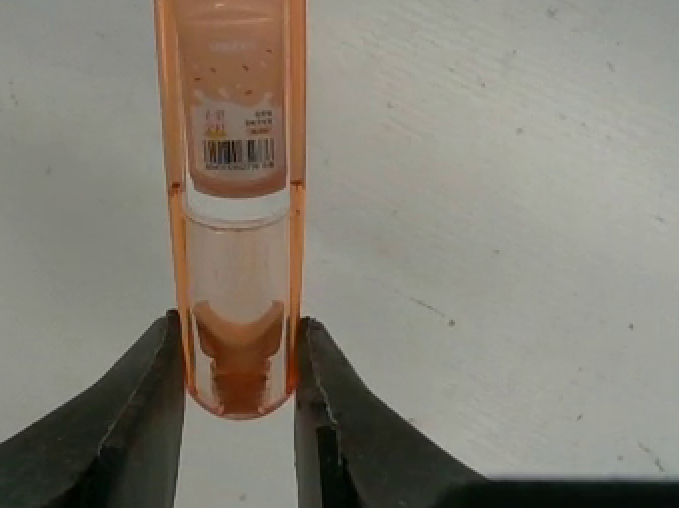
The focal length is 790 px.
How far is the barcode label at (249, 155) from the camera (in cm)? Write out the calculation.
True span ≈ 1.1 cm
Endpoints: (205, 155), (275, 155)
Span in pixels = 275 - 205 = 70 px
Distance from the camera = focal length · true span / span in pixels = 790 · 1.1 / 70 = 12.4 cm
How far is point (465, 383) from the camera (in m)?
0.333
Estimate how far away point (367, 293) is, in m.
0.333
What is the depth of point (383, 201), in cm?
32.7
